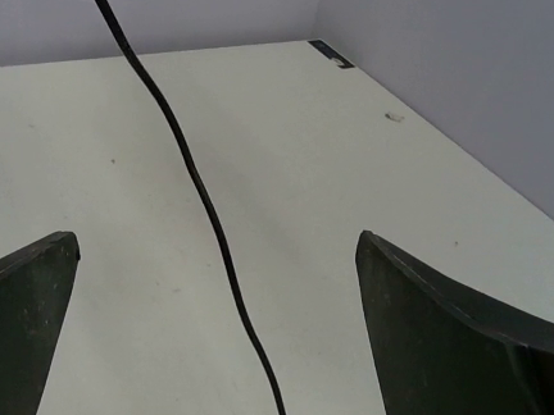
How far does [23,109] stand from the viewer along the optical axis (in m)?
0.613

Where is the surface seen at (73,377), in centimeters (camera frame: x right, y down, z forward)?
(-15.7, 13.2, 38.0)

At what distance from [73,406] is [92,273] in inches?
5.00

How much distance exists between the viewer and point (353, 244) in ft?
1.837

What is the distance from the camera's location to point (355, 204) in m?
0.611

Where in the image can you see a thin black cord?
(195,177)

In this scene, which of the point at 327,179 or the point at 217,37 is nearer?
the point at 327,179

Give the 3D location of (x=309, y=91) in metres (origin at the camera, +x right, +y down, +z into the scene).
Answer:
(0.051, -0.185, 0.802)

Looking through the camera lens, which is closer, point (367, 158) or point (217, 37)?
point (367, 158)

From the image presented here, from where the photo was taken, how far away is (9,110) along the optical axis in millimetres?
605

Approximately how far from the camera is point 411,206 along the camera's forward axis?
0.631 m

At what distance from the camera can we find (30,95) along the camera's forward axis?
0.638 m

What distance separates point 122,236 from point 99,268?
46 mm

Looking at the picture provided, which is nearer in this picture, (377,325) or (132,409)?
(377,325)

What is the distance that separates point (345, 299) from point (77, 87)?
1.517 ft

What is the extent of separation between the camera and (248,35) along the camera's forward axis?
906 millimetres

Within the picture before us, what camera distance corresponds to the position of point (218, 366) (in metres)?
0.414

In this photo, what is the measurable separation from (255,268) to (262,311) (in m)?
0.052
